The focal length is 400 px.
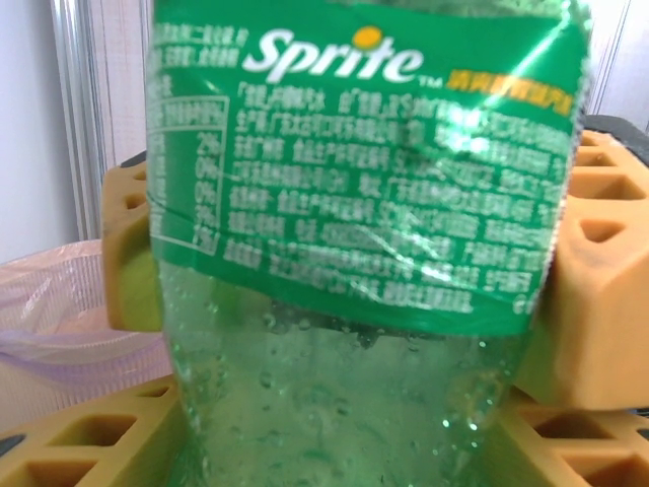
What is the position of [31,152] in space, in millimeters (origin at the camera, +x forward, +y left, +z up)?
(732, 540, 165)

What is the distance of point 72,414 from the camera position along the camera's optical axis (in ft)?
0.228

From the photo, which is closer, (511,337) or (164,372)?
(511,337)

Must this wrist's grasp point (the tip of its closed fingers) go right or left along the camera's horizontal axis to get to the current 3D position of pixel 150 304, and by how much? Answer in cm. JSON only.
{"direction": "left", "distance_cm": 3.6}

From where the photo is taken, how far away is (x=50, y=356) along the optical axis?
1.124 feet

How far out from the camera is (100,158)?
77.7 centimetres

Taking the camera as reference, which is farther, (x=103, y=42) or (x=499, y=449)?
(x=103, y=42)

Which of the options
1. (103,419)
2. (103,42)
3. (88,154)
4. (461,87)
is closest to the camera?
(461,87)

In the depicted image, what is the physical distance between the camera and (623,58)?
579 millimetres

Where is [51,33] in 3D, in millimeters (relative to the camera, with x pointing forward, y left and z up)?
(725, 499, 383)

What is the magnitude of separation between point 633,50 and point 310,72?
74.4cm

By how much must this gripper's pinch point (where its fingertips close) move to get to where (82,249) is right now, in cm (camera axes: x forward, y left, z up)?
(46.8, 34.2, 2.3)

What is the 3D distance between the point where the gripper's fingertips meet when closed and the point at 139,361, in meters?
0.346

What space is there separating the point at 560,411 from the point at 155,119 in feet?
0.263

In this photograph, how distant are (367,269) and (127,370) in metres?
0.396

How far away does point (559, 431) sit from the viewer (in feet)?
0.207

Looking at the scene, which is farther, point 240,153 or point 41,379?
point 41,379

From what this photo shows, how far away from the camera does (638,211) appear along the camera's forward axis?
2.30 inches

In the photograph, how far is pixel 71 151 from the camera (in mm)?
771

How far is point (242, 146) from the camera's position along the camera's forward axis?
5.0 cm

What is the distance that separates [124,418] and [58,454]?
0.011 m

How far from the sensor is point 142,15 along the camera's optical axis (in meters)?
0.682

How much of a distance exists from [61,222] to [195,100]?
93.4cm

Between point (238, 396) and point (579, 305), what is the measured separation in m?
0.047

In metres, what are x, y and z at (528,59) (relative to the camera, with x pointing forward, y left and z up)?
(0.050, -0.027, 0.023)

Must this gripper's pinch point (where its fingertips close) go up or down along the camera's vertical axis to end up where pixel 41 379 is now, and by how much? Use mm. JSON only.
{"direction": "down", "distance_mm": 95}

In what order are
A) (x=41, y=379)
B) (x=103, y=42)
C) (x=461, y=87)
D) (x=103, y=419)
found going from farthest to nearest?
(x=103, y=42), (x=41, y=379), (x=103, y=419), (x=461, y=87)
